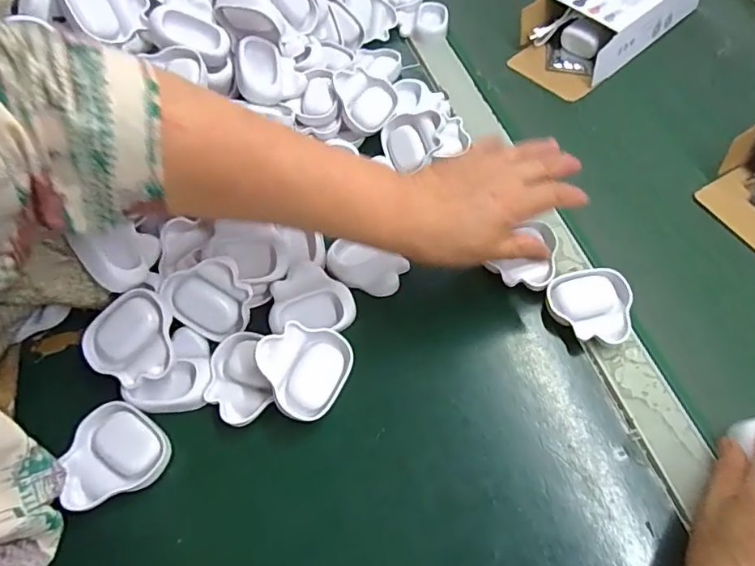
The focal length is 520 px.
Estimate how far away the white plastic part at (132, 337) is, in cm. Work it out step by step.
Endpoints: (129, 291), (129, 386)
Real size ≈ 6.7 cm
Size in pixels = 386 − 291 = 95 px
Distance = focal length × real size ÷ size in pixels = 520 × 6.7 ÷ 95 = 36.7 cm
